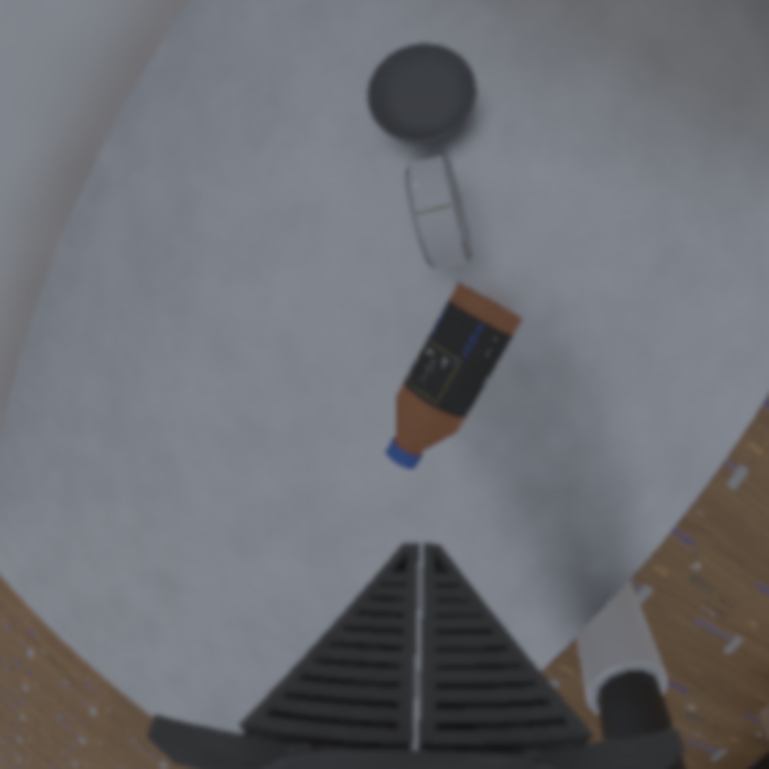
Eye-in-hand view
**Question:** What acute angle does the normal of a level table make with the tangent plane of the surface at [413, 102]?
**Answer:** 89 degrees

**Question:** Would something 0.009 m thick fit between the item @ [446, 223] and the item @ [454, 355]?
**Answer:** Yes

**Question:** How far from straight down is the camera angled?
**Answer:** 16 degrees

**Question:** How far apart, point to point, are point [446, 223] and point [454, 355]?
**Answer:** 0.098 m

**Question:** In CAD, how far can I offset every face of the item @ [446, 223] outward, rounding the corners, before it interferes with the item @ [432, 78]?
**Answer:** 0.025 m

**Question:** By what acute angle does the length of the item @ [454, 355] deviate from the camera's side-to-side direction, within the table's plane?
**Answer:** 62 degrees

